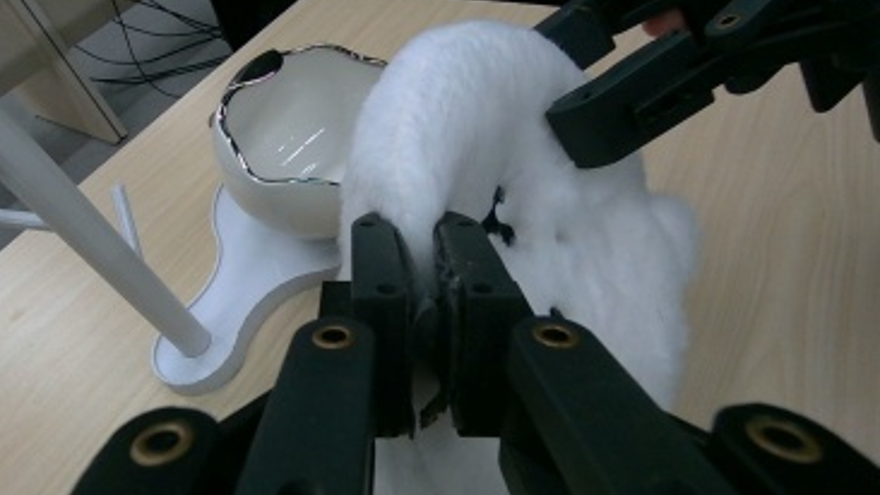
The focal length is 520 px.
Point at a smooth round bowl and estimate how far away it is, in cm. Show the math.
Pixel: (318, 80)
Edges: (262, 219), (310, 45)
Size in the image = √((310 - 262)² + (219 - 45)²) = 180 px
True size ≈ 11.4 cm
Distance = focal length × true size / size in the image = 520 × 11.4 / 180 = 32.9 cm
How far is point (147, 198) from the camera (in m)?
0.46
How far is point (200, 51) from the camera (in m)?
1.91
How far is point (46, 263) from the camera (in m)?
0.43
